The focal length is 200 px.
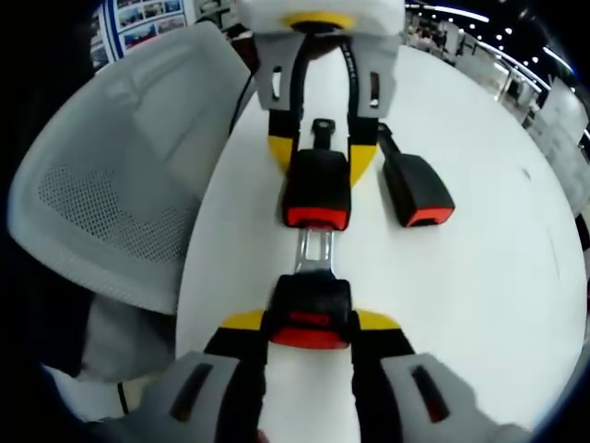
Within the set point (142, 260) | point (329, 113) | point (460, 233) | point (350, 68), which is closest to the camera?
point (350, 68)

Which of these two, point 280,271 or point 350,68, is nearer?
point 350,68

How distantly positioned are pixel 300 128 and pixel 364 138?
119 mm

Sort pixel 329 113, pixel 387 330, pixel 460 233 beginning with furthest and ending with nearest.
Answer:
pixel 329 113
pixel 460 233
pixel 387 330

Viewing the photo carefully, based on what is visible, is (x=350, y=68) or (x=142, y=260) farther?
(x=142, y=260)

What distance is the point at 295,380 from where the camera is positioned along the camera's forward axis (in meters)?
0.10

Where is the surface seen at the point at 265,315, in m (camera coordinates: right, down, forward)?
(-0.020, 0.050, 0.099)

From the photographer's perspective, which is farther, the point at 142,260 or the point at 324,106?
the point at 324,106

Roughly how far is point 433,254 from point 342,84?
1.113 feet

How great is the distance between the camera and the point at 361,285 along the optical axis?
0.13 m

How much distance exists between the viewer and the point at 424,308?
0.394ft

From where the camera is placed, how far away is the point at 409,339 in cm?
11.1

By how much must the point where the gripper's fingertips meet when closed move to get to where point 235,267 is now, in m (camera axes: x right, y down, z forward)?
(-0.055, -0.029, 0.019)

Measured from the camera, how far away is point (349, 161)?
148mm

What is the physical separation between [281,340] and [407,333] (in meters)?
0.09

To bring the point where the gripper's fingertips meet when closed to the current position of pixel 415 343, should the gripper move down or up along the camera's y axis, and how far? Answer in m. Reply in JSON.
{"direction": "down", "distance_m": 0.028}

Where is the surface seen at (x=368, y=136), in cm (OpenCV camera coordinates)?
(4.9, -6.5, 12.6)

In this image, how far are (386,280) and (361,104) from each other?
0.13 m

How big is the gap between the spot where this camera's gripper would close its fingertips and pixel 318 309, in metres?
0.02

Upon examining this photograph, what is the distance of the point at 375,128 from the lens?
4.77 inches

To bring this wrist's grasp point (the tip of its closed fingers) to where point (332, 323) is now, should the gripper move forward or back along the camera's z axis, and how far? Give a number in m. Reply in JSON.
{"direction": "back", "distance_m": 0.024}

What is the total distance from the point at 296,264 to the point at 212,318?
79mm

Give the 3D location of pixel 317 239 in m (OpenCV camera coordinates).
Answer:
(0.013, 0.011, 0.153)

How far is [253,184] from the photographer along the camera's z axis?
0.18 meters

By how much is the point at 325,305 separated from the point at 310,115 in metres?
0.24

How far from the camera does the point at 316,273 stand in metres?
0.13

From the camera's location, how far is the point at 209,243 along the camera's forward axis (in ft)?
0.51
